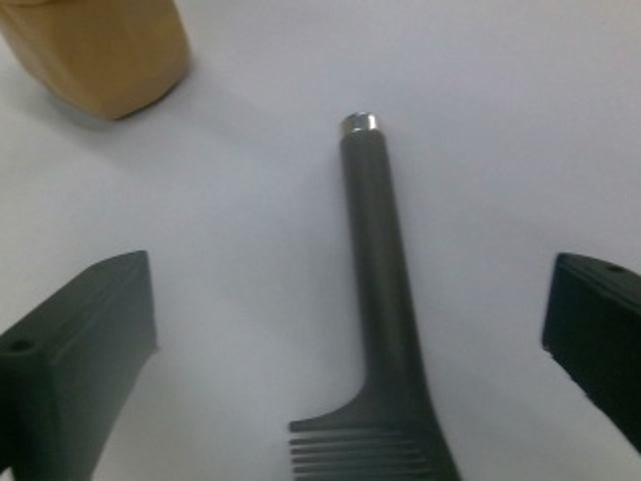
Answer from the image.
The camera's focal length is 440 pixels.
### Ignore everything else; how wide is the handle? Use inches.
0.7 inches

